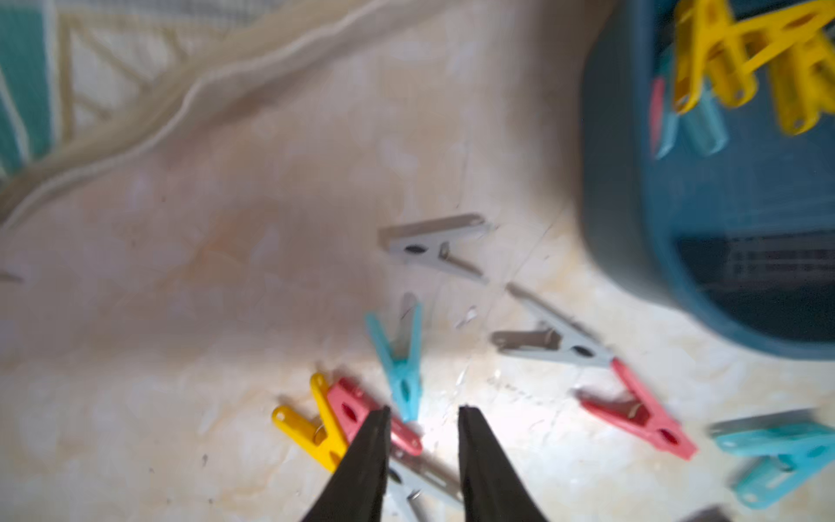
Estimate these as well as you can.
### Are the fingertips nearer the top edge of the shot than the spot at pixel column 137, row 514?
yes

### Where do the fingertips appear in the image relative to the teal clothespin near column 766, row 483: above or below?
above

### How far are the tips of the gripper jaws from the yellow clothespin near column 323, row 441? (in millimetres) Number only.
84

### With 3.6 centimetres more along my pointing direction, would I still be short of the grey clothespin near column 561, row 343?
yes

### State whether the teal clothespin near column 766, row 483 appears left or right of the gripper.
right

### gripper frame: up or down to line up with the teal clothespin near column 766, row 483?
down

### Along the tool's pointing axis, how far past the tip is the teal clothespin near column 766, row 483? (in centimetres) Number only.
2.3

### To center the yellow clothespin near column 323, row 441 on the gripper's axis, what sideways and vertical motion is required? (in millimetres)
left by 50, then down by 59

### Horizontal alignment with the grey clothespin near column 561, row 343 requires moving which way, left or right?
right

